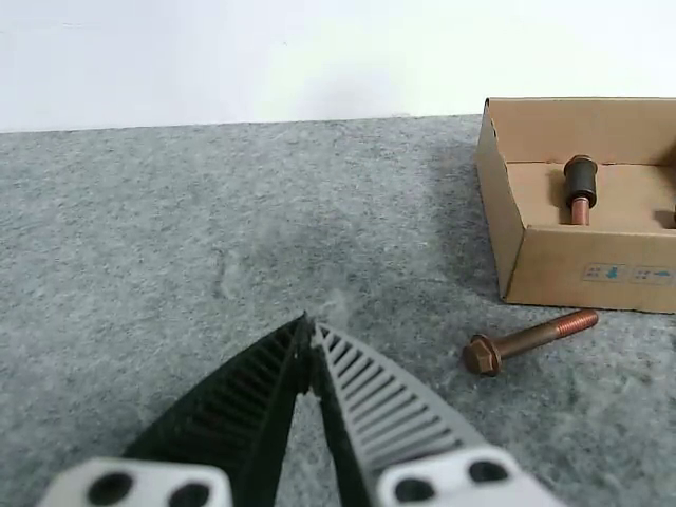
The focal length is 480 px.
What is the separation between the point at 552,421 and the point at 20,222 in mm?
358

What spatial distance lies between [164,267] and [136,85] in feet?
0.701

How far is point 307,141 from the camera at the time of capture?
16.06 inches

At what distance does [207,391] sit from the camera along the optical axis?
0.097 metres

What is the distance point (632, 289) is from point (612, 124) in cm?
15.2

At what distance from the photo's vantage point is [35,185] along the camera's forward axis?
37.7 cm

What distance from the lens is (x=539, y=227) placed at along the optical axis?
8.73 inches

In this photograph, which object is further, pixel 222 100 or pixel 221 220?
pixel 222 100

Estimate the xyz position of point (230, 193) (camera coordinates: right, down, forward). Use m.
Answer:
(-0.080, -0.044, 0.353)

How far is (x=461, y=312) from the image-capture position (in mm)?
254

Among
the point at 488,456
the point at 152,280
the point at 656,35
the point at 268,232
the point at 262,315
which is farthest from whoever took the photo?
the point at 656,35

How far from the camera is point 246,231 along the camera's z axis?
0.317 m

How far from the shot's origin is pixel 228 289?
0.276 metres

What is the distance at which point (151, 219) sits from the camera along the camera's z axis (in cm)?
33.4

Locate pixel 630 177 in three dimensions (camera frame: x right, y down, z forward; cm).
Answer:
(20.5, -5.3, 33.6)

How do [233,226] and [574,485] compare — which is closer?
[574,485]

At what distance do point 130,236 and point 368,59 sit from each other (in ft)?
0.779
